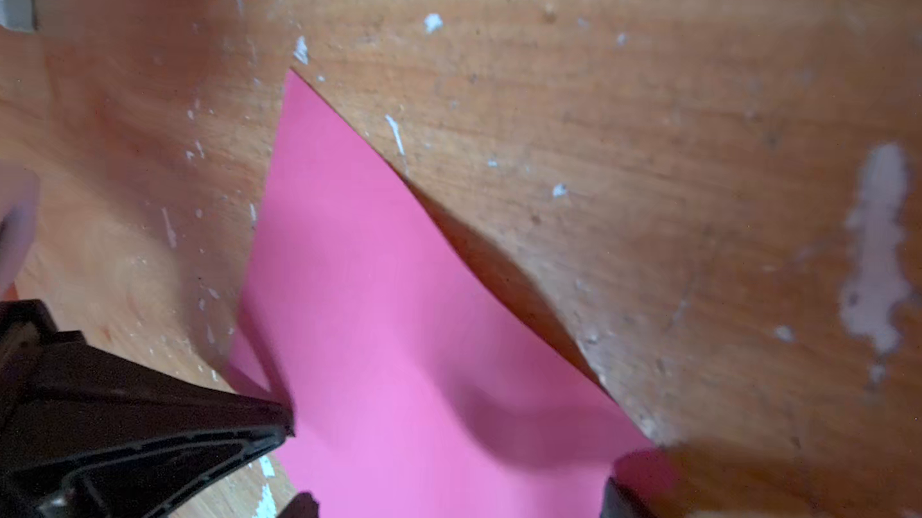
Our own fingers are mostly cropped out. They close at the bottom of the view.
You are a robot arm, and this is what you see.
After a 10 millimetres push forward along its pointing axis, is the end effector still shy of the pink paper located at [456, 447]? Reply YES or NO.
YES
